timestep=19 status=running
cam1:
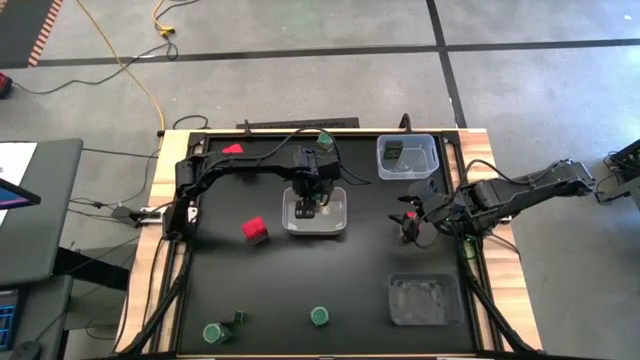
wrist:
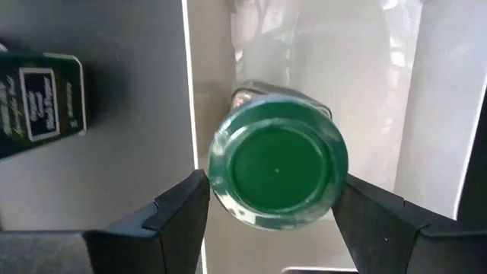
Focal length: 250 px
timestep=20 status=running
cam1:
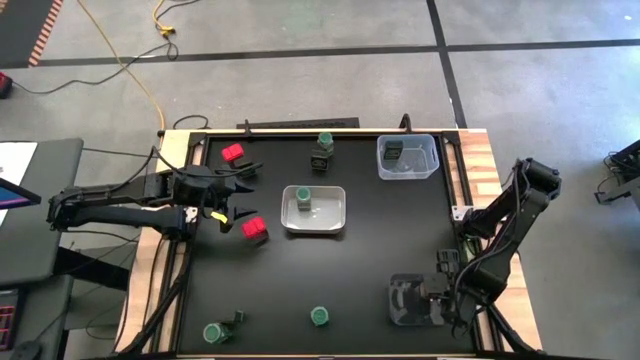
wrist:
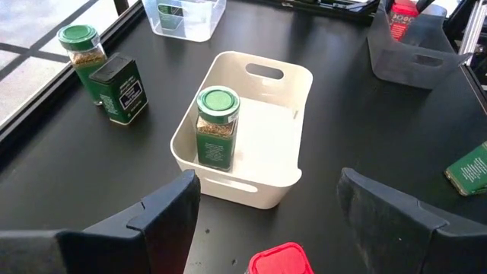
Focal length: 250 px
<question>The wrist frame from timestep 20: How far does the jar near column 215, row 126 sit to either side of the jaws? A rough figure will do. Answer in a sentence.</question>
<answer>Seen from the wrist camera, the jar near column 215, row 126 is offset from the fingertips by 4 cm to the left.</answer>
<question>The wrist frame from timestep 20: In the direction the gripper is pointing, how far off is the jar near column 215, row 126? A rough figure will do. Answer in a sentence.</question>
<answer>The gripper's remaining advance to be level with the jar near column 215, row 126 is 15 cm.</answer>
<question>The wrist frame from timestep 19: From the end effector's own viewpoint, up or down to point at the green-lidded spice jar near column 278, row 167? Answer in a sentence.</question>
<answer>In the wrist camera frame, the gripper points at the green-lidded spice jar near column 278, row 167 by going up.</answer>
